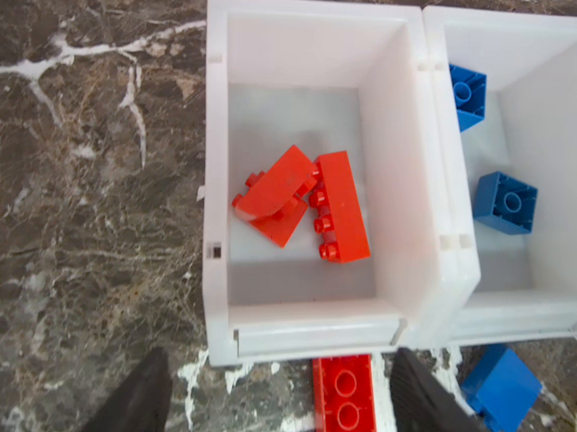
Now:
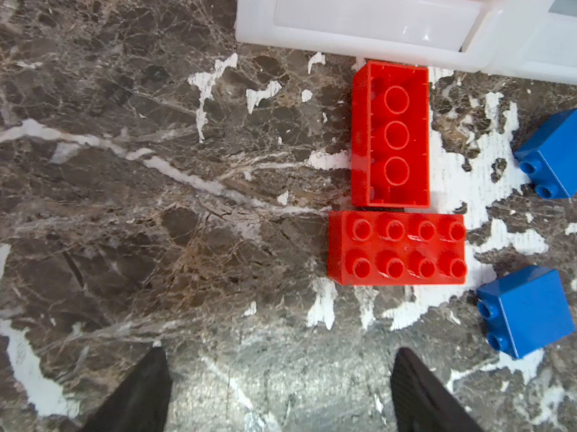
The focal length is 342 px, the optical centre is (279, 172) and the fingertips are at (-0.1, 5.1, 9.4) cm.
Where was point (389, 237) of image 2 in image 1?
out of view
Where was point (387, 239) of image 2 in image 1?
out of view
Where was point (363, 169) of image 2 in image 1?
out of view
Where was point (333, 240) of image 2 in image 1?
out of view
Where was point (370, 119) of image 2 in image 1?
[324, 403]
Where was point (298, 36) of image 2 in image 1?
[257, 359]
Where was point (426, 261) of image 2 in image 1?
out of view
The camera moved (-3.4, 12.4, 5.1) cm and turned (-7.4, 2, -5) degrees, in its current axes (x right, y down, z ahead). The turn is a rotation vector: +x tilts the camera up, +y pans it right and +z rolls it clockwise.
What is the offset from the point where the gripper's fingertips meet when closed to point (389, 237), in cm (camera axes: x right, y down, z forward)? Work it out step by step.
In image 1: out of view, so can't triangulate
Depth: about 15.6 cm
Right of the camera: about 5.1 cm
Down from the camera: about 2.8 cm
Offset = (right, down, depth) - fingertips = (5.1, 2.8, 15.6) - (-0.1, 5.1, 9.4) = (5.2, -2.3, 6.2) cm
Would the fingertips close on that exact spot? no
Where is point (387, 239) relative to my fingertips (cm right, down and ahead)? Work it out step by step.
In image 1: out of view, so can't triangulate
Depth: about 15.7 cm
Right of the camera: about 5.0 cm
Down from the camera: about 2.9 cm
Offset = (right, down, depth) - fingertips = (5.0, 2.9, 15.7) - (-0.1, 5.1, 9.4) = (5.1, -2.2, 6.3) cm
Would the fingertips close on that exact spot? no
